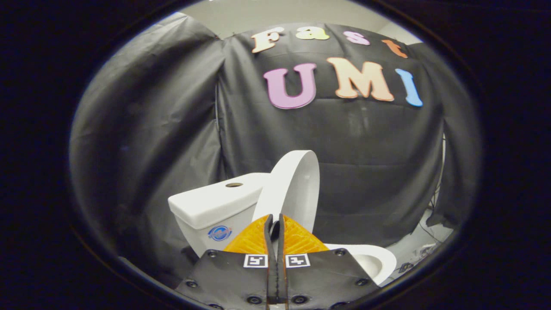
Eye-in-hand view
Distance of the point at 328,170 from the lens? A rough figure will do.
67 cm
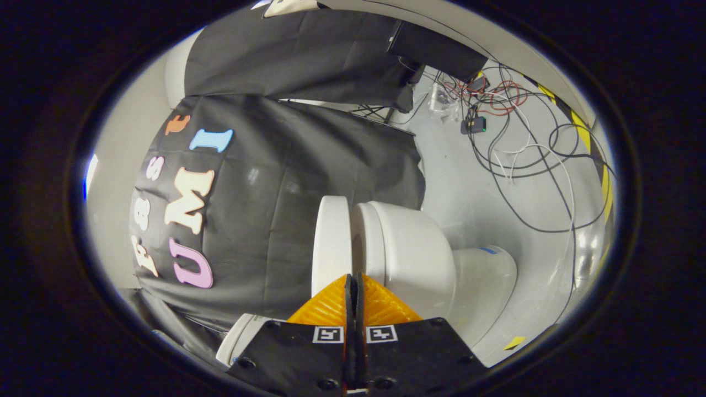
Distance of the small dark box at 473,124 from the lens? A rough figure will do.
42 cm
